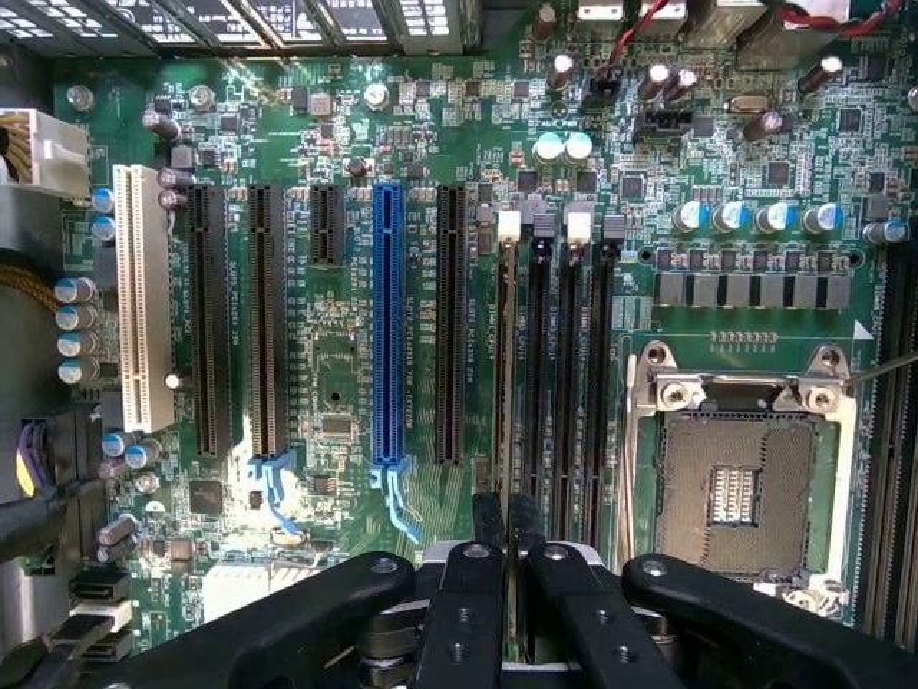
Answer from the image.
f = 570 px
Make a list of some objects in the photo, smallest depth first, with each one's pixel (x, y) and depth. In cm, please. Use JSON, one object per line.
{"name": "white power connector", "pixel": [56, 155], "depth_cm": 17.1}
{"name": "green computer motherboard", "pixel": [636, 317], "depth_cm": 18.4}

